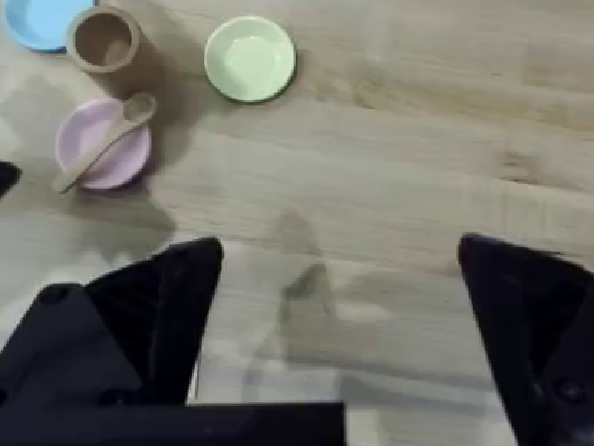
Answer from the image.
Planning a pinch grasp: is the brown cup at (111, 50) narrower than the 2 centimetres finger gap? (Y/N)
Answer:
N
